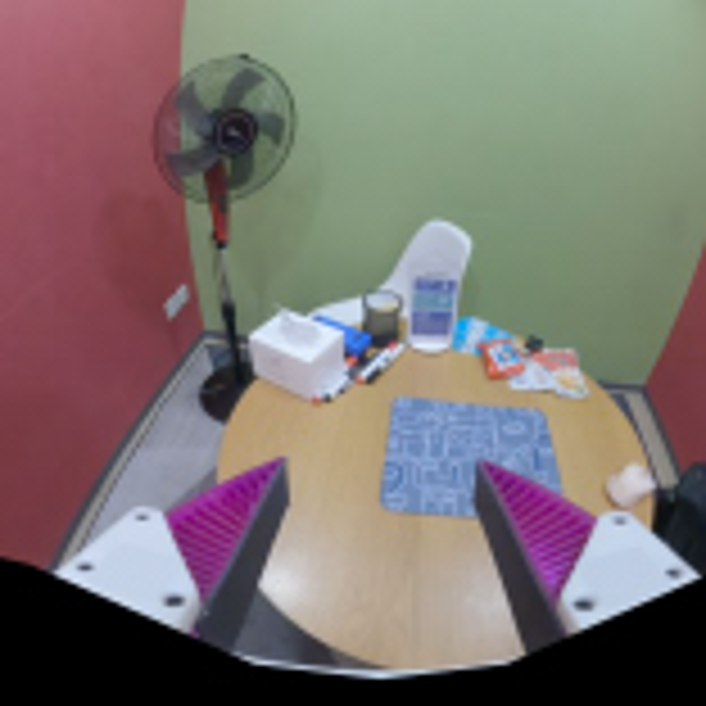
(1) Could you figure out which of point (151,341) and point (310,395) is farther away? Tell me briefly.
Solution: Point (151,341) sits farther back.
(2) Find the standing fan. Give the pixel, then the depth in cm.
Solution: (224,142), 92.8 cm
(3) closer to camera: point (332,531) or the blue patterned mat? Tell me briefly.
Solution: That's point (332,531).
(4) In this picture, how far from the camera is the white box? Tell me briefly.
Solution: Close to 71.8 cm.
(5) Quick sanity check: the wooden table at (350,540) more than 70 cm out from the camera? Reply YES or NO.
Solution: NO.
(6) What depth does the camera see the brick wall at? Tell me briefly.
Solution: I don't see a brick wall.
